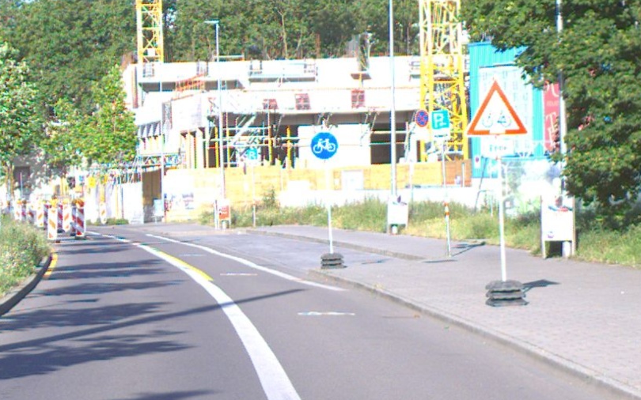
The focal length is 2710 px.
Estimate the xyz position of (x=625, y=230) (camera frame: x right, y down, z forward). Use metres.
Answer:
(6.02, 0.60, 53.92)

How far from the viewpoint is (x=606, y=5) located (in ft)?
183

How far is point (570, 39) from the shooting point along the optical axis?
5372 centimetres

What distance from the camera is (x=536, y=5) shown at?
55.1m

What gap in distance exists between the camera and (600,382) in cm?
2242

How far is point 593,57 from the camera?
5209 cm

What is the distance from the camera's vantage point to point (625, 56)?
51929 mm

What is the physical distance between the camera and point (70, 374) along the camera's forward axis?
23594mm

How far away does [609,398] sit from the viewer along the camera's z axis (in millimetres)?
21057

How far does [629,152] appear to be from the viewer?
52.1 m
